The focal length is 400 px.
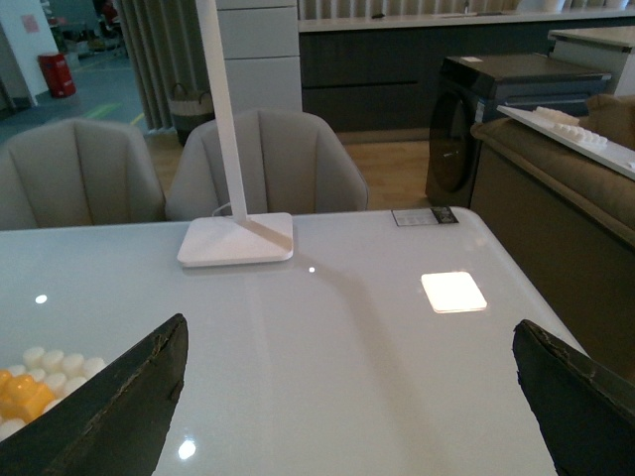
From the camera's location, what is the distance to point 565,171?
1309mm

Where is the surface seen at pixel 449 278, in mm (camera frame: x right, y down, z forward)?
(239, 64, 714)

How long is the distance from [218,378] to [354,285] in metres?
0.28

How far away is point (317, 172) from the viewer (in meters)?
1.08

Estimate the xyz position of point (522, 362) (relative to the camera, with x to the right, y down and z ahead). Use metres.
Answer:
(0.050, 0.029, 0.096)

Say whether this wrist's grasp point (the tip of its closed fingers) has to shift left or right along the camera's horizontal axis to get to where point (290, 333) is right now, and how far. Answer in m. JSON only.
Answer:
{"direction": "left", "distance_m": 0.050}

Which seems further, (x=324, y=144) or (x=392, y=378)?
(x=324, y=144)

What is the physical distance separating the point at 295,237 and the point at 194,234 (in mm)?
211

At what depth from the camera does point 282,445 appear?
1.494ft

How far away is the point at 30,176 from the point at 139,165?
0.29 meters

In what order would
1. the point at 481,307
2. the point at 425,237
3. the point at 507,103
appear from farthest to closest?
1. the point at 507,103
2. the point at 425,237
3. the point at 481,307

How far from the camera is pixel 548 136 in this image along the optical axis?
58.25 inches

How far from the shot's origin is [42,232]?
0.90 metres

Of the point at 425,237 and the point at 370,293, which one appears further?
the point at 425,237

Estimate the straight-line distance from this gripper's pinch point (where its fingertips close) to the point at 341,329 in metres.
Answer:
0.52

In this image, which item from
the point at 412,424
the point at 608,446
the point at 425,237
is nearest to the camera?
the point at 608,446

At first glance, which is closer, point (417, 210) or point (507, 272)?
point (507, 272)

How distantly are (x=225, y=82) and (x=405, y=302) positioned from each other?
489 mm

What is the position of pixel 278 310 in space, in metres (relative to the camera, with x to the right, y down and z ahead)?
(-0.065, 0.113, 0.652)

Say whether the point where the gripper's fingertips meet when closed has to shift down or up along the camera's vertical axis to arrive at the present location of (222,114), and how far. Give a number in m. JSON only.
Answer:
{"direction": "up", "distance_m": 0.252}

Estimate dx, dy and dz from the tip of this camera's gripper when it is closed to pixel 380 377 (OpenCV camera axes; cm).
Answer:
(7.7, 15.9, 43.1)

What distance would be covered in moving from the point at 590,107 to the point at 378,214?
1356 millimetres

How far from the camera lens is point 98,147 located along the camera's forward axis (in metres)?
1.00

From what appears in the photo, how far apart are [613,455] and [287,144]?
3.436 feet

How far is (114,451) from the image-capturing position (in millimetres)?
69

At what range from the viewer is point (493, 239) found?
822 millimetres

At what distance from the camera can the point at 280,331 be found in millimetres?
612
